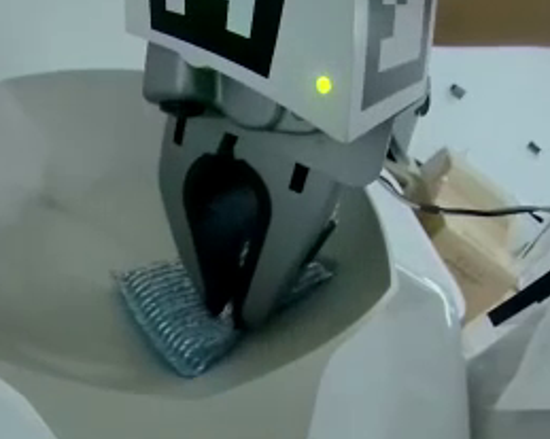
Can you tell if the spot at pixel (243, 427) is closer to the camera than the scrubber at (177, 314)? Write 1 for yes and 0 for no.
1
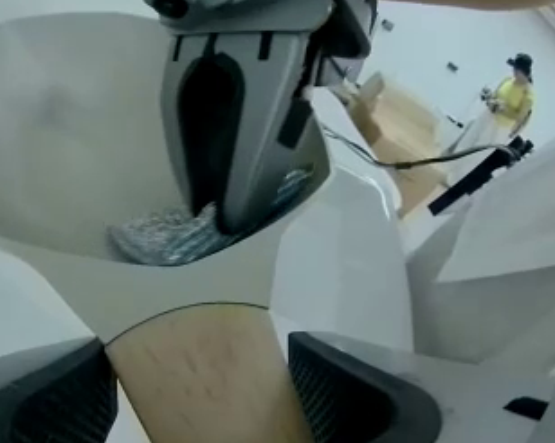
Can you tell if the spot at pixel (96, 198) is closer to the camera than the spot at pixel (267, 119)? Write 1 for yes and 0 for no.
0
